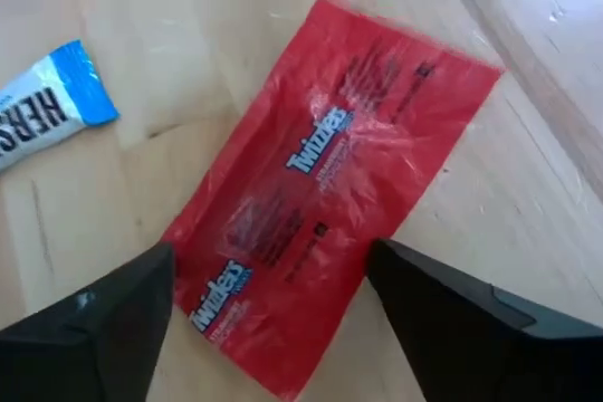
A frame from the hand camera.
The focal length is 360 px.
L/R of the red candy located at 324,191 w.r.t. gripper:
right
